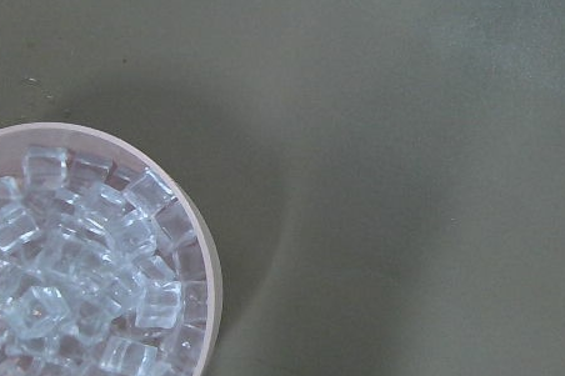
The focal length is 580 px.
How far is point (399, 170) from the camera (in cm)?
39.8
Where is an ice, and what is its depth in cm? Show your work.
Pixel: (145, 192)
Opposite edges: (135, 179), (161, 208)
Apparent size = √((161 − 135)² + (208 − 179)²) = 39 px
Physical size ≈ 2.2 cm
Distance = focal length × physical size ÷ apparent size = 580 × 2.2 ÷ 39 = 32.7 cm
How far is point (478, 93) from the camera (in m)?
0.398
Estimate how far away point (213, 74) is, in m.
0.416
